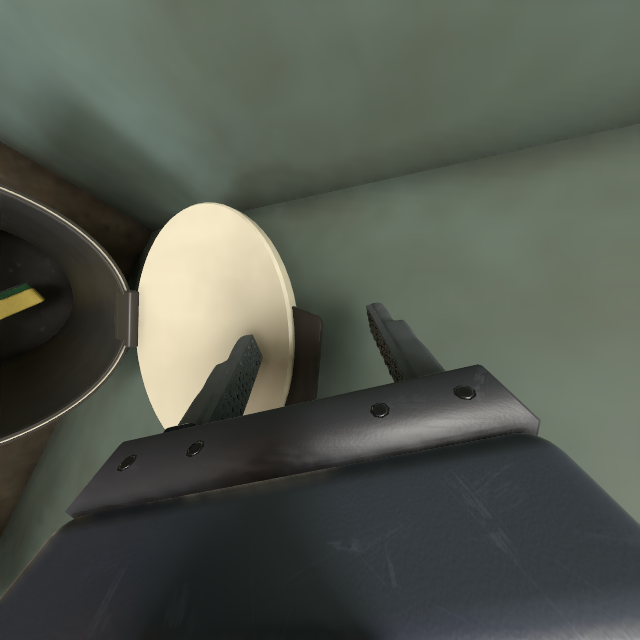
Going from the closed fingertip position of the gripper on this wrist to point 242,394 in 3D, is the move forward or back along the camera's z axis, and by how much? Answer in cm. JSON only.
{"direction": "back", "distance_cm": 3.5}

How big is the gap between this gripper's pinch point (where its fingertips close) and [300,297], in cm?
10.6

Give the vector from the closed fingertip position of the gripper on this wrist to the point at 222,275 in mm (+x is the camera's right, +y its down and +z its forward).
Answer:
(-79, -47, 46)

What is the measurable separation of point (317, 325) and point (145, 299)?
0.240m

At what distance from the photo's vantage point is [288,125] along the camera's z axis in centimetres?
22.2

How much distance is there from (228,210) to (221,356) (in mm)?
125

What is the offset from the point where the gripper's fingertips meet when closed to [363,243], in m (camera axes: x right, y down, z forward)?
(0.049, -0.086, 0.079)

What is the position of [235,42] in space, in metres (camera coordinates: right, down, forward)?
(-0.063, -0.206, 0.173)

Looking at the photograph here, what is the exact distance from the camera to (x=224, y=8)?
6.17 inches

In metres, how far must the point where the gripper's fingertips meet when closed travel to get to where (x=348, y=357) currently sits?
0.061

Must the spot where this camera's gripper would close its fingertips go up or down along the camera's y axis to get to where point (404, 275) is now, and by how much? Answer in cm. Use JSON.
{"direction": "up", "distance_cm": 4.7}

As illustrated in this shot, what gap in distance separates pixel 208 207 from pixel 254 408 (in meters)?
0.180

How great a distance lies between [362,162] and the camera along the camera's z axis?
236 mm

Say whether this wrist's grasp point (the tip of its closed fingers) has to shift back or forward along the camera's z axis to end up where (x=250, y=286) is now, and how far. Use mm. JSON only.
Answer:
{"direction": "forward", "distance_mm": 28}

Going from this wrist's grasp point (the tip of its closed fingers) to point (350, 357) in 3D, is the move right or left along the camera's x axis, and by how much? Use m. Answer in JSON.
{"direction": "right", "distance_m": 0.032}

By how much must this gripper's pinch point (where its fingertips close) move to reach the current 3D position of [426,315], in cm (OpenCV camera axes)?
(8.8, -1.2, 2.5)

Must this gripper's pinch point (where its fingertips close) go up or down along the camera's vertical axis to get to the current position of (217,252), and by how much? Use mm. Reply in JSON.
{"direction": "up", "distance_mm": 68}

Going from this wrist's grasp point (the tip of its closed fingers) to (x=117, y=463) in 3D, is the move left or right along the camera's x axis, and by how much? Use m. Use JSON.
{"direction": "left", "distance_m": 0.052}

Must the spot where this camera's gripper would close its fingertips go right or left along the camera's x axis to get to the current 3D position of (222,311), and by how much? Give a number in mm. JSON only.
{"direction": "left", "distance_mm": 80}

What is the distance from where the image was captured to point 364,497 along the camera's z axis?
0.042 meters
